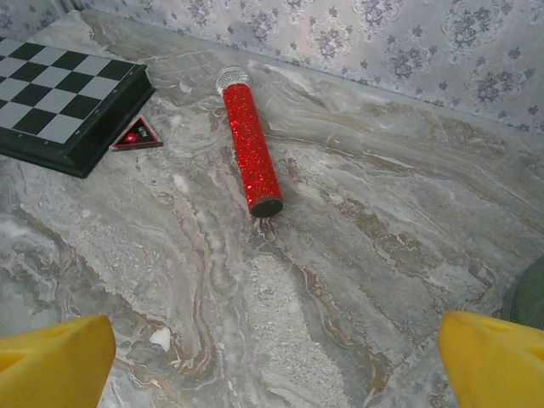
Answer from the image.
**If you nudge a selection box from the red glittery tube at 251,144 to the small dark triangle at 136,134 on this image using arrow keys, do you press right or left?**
left

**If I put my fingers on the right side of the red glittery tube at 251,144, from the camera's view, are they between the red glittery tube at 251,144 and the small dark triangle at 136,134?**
no

